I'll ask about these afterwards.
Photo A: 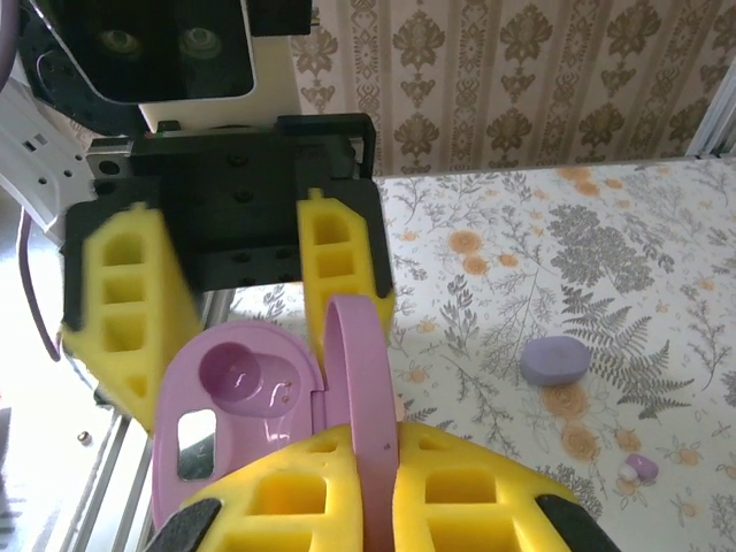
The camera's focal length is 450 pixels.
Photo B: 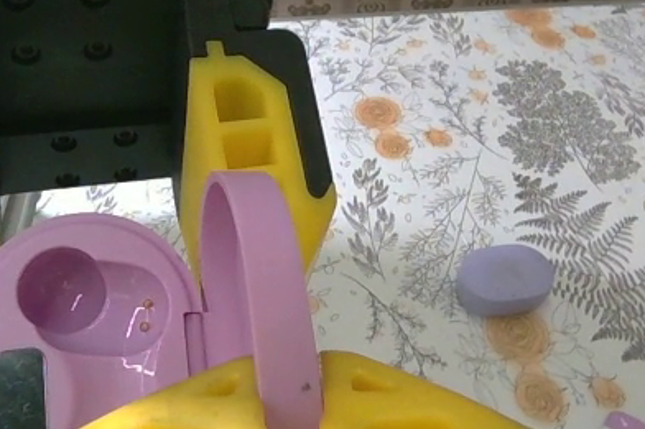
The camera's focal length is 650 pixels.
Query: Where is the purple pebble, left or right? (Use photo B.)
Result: right
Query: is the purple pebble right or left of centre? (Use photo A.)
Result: right
